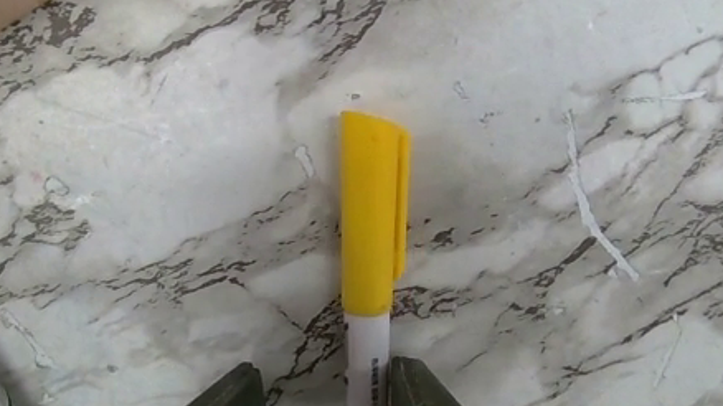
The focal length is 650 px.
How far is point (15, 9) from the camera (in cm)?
11.7
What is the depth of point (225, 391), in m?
0.119
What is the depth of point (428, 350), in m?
0.153
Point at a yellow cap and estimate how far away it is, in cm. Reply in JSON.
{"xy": [375, 144], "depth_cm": 12.8}
